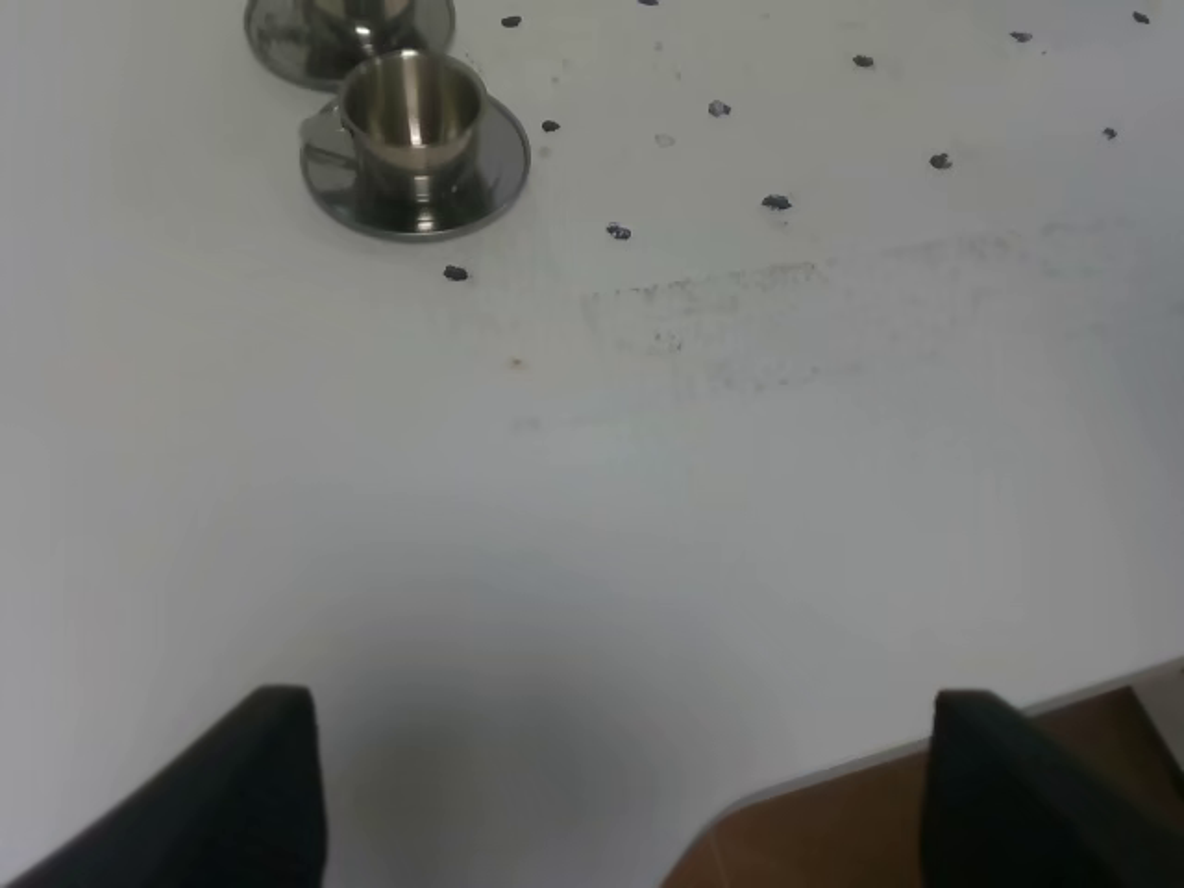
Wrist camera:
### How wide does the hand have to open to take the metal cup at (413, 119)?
5.4 cm

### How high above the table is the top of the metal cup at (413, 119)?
3.7 cm

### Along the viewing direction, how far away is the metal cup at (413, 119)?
46.5 cm

